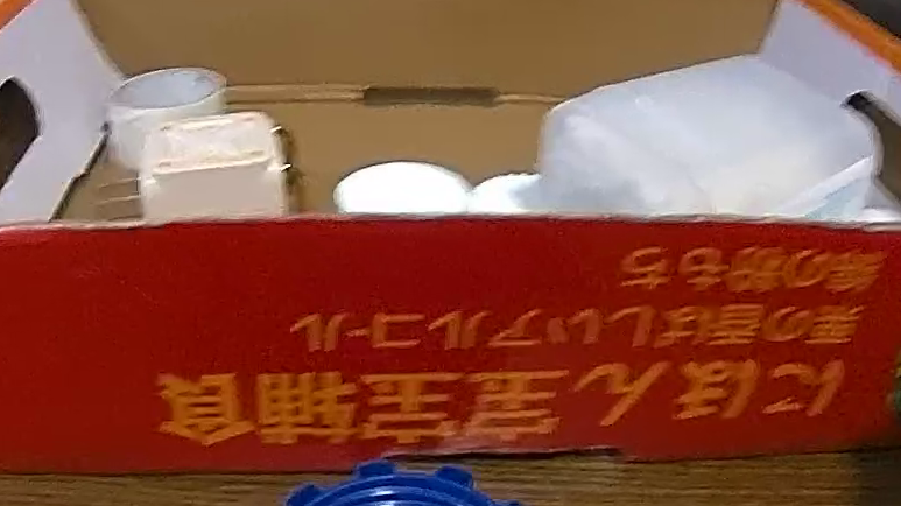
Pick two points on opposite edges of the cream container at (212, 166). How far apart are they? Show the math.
True size ≈ 4.4 cm
Edges: (138, 170), (285, 163)
Apparent size = √((285 - 138)² + (170 - 163)²) = 147 px
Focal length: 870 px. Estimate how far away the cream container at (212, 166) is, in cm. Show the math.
Distance = focal length · true size / apparent size = 870 · 4.4 / 147 = 26.0 cm
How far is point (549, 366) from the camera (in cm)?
17.9
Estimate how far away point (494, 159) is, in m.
0.332
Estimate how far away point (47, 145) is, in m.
0.284
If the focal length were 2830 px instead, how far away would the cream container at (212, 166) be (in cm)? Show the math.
Distance = focal length · true size / apparent size = 2830 · 4.4 / 147 = 84.7 cm
